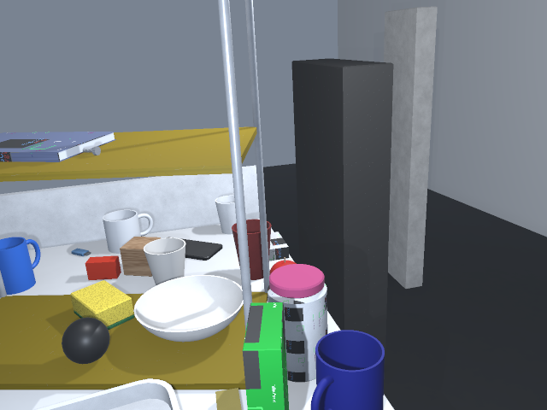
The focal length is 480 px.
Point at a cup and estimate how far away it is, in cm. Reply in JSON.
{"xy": [166, 262], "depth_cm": 92.4}
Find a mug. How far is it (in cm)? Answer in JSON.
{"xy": [17, 264], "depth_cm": 94.8}
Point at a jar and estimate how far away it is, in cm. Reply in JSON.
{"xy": [301, 315], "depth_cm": 62.8}
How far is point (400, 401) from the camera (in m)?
1.929
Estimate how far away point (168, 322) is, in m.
0.805
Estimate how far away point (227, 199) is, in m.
1.218
